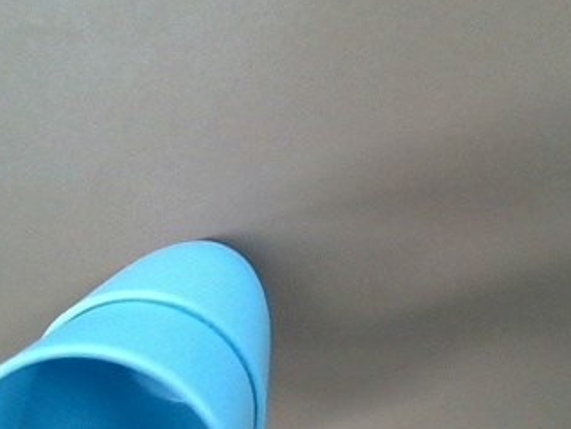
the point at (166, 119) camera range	316 mm
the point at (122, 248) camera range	329 mm
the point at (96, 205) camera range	326 mm
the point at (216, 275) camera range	260 mm
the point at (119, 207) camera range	325 mm
